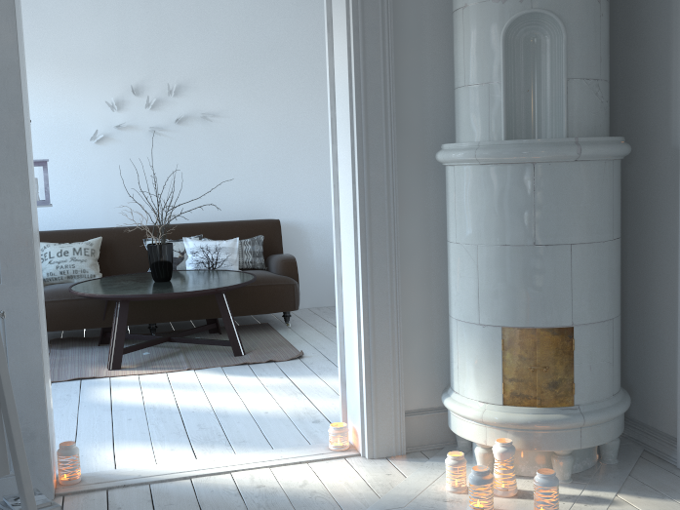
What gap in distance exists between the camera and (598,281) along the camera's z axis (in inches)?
131

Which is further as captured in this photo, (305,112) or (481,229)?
(305,112)

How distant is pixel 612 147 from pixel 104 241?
4774 millimetres

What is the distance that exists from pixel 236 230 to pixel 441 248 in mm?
3745

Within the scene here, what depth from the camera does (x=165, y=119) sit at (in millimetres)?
7314

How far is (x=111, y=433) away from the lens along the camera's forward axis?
4.27m

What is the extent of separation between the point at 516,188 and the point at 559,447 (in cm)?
101

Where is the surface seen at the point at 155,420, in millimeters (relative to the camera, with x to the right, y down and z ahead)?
(-951, 856, 4457)

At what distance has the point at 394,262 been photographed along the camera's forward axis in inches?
145

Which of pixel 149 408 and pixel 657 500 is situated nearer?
pixel 657 500

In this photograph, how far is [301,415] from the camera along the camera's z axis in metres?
4.45

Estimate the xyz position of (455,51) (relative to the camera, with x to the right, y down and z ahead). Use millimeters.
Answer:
(468, -827, 3520)

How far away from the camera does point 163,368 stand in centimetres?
564

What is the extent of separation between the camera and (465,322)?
11.4 ft

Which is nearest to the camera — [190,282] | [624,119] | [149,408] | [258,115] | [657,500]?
[657,500]

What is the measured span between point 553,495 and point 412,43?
1.92m

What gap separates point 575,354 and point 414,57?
1.41 m

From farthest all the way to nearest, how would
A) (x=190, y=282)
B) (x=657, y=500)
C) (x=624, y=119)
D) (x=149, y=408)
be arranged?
(x=190, y=282)
(x=149, y=408)
(x=624, y=119)
(x=657, y=500)

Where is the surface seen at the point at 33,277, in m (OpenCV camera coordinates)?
(-1.16, 0.08, 3.27)

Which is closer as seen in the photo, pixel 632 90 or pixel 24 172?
pixel 24 172

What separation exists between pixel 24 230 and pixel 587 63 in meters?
2.21

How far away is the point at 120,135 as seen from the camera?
723 cm

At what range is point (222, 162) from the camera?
7.48 metres
